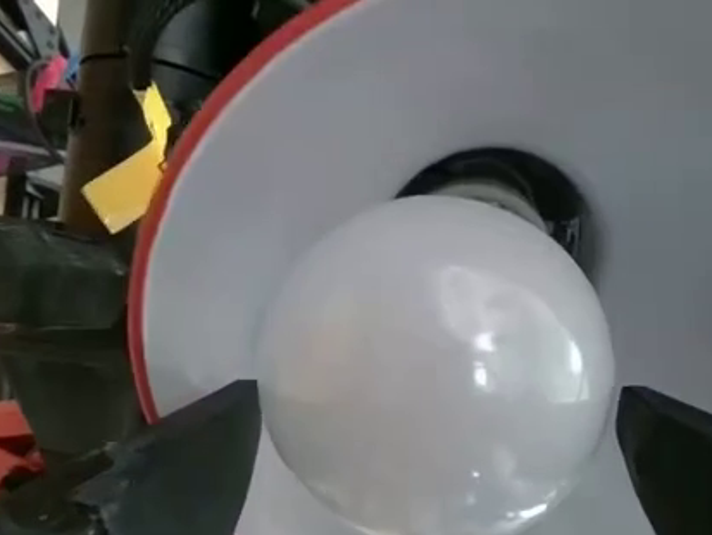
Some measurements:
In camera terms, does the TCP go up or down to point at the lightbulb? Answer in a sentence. In this camera frame, the fingers aim at the lightbulb once they move up.
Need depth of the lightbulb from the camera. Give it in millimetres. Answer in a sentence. The lightbulb appears at a camera distance of 91 mm.
